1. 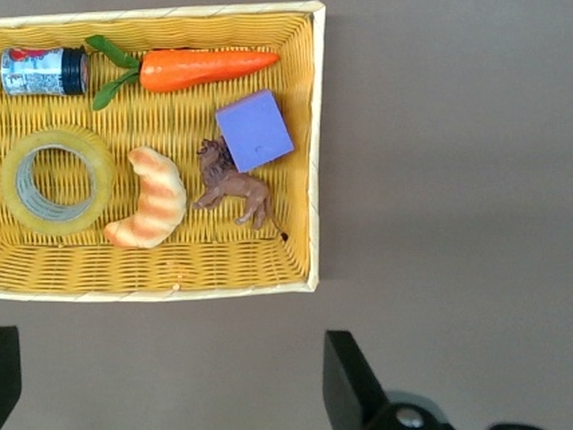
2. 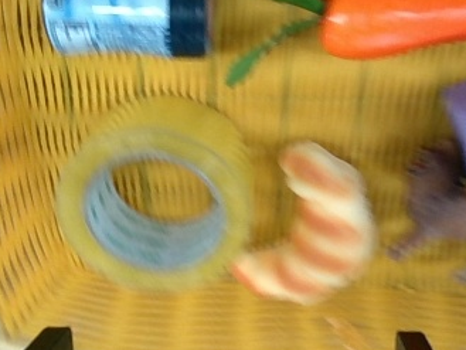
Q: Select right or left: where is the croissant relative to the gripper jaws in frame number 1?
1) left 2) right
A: 1
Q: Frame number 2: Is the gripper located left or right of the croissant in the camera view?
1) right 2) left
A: 2
